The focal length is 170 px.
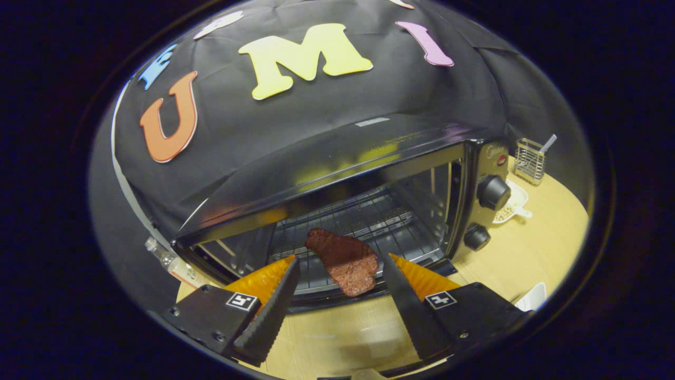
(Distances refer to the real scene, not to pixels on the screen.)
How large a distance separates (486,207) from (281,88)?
20.29 inches

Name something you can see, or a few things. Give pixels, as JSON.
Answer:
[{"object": "white dish", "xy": [514, 203]}, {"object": "wire rack", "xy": [358, 221]}, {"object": "light wooden table", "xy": [527, 253]}, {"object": "small red light", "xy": [501, 160]}, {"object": "wire mesh holder", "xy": [529, 160]}, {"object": "clear bottle", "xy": [171, 264]}]

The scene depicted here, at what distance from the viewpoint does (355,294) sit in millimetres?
141

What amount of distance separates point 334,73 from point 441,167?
17.27 inches

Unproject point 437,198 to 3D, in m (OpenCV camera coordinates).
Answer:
(0.102, 0.008, 0.161)

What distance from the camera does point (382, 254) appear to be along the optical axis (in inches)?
7.75

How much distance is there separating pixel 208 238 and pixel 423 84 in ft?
2.183

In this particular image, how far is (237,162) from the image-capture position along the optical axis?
0.401 meters

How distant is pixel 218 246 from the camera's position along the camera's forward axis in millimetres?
144

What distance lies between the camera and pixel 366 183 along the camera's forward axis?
3.66 inches

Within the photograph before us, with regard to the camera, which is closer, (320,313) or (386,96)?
(320,313)

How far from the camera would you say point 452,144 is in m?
0.092

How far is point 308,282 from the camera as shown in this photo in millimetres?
184

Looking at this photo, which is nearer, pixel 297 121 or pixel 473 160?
pixel 473 160

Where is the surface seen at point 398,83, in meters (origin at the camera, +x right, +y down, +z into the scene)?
(0.175, -0.388, 0.396)

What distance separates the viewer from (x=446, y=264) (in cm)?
16.3

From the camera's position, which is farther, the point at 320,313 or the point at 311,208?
the point at 320,313

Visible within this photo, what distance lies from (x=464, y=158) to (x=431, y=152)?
3.9cm
